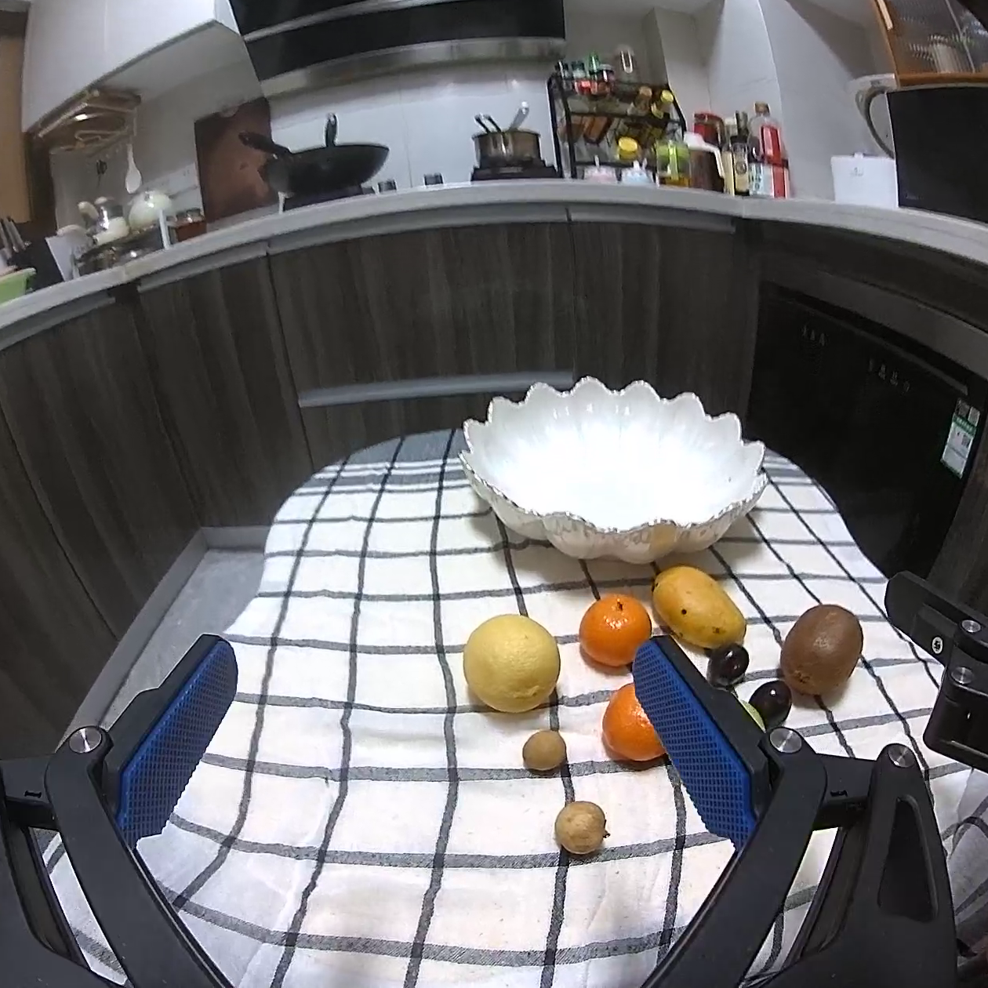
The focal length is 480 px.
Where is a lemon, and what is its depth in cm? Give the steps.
Location: (512, 653)
Opposite edges: (489, 706), (532, 620)
Span in pixels = sqrt((532 - 489)**2 + (706 - 620)**2) = 96 px
True span ~ 5.3 cm
Depth = focal length * true span / span in pixels = 480 * 5.3 / 96 = 26.5 cm
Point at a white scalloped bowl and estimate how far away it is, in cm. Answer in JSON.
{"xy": [634, 476], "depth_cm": 45.9}
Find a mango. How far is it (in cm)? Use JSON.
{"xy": [691, 604], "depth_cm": 27.7}
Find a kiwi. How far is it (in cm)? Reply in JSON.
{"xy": [822, 649], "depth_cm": 20.6}
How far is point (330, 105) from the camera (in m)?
1.040
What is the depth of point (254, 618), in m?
0.349
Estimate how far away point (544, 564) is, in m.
0.373
